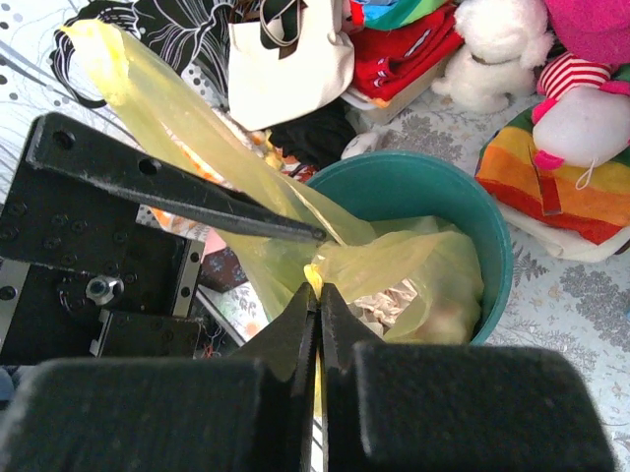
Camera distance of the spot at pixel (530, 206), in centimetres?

Its depth is about 55.9 centimetres.

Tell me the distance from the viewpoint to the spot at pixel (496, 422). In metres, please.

Somewhere near 0.031 metres.

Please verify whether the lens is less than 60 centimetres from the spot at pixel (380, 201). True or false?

True

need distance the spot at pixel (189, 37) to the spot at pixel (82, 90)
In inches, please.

It comes to 8.8 inches.

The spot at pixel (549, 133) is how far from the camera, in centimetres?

I'd estimate 55.5 centimetres.

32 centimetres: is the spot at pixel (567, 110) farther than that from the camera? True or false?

True

